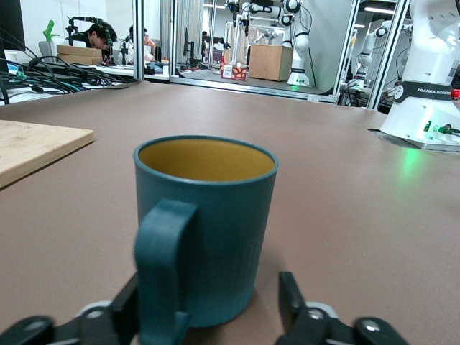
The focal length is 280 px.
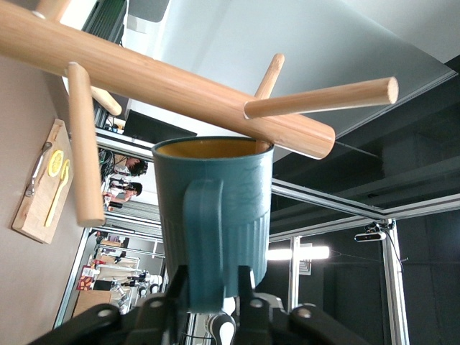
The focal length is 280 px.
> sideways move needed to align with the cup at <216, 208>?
3 mm right
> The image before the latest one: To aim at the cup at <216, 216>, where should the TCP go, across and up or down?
3 mm right, 47 mm up
